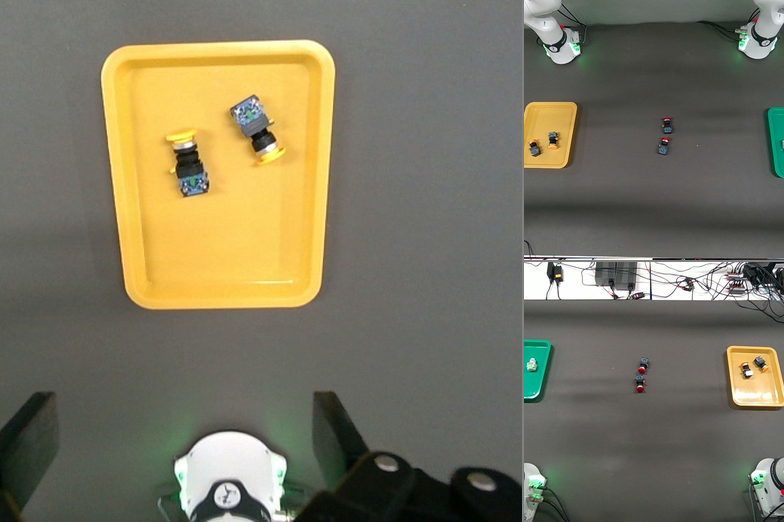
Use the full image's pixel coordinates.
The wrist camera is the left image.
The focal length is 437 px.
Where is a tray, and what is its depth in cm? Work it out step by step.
Location: (214, 254)
Edge pixels: (218, 42), (221, 306)
Apparent size = √((221 - 218)² + (306 - 42)²) = 264 px
Actual size ≈ 33.7 cm
Depth = focal length · actual size / apparent size = 437 · 33.7 / 264 = 55.8 cm
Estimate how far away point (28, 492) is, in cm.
12.8
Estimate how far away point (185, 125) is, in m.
0.543
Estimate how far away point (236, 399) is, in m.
0.700
